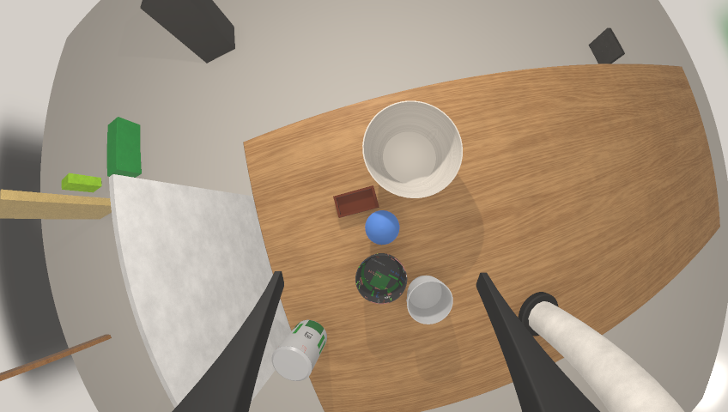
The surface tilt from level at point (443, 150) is 62°.
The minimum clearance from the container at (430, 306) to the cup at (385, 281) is 0.01 m.
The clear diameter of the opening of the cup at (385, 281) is 0.08 m.
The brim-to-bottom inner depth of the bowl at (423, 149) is 0.07 m.
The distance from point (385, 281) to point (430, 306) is 0.10 m.
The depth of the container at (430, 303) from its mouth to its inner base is 0.06 m.
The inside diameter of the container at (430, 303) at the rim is 0.07 m.
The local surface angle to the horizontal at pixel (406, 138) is 0°.
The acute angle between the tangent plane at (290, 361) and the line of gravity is 90°.
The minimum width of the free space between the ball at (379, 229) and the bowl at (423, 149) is 0.04 m.
